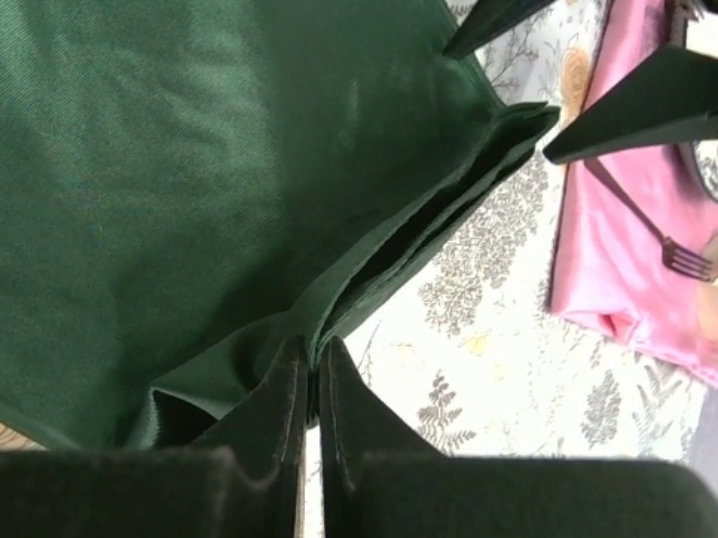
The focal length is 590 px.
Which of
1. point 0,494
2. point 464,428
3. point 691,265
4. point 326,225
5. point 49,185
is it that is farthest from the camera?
point 691,265

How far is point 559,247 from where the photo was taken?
36.3 cm

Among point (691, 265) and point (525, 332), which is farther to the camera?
point (691, 265)

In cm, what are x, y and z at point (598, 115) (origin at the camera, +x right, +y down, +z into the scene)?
(11.8, -7.6, 29.5)

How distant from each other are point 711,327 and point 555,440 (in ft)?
0.823

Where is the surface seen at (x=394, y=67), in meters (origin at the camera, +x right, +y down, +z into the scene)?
(0.015, -0.088, 0.257)

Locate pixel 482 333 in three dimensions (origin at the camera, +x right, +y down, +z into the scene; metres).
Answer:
(0.066, 0.035, 0.319)

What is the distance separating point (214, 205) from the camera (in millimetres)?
199

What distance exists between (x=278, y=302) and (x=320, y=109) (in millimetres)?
78

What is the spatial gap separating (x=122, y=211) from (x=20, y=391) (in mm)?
61

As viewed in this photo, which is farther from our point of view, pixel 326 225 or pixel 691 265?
pixel 691 265

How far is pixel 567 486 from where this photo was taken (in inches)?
1.31

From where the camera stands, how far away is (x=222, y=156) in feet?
0.664

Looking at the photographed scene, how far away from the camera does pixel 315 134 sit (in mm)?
230

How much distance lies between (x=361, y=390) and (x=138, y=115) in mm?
126

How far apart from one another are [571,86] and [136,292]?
295mm

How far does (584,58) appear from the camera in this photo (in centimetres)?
37.2

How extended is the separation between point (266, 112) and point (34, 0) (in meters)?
0.082

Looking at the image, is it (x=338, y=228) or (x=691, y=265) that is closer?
(x=338, y=228)

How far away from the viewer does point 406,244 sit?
0.211 m

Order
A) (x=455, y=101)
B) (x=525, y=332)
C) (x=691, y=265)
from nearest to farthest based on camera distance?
1. (x=455, y=101)
2. (x=525, y=332)
3. (x=691, y=265)

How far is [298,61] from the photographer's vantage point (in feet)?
0.730

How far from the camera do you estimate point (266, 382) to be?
106 mm
